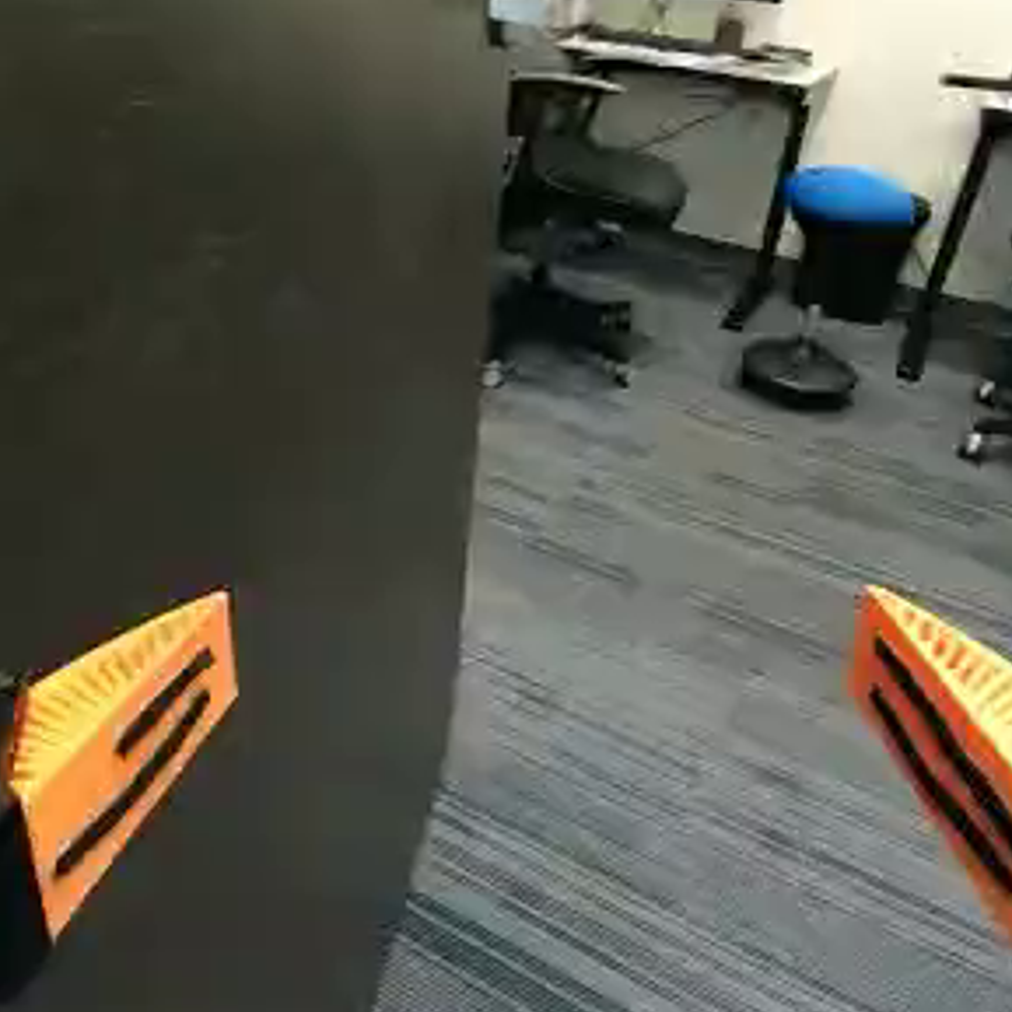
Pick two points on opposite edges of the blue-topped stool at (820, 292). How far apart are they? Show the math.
True size ≈ 61.7 cm
Edges: (776, 402), (870, 171)
Size in pixels = sqrt((870 - 776)^2 + (402 - 171)^2) = 249 px
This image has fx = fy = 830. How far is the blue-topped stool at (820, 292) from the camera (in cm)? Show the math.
Depth = focal length * true size / size in pixels = 830 * 61.7 / 249 = 205.7 cm
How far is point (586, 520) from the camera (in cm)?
172.9
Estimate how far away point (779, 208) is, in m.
2.81
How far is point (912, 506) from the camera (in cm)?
189.8
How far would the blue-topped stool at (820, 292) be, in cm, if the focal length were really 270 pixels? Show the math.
Depth = focal length * true size / size in pixels = 270 * 61.7 / 249 = 66.9 cm
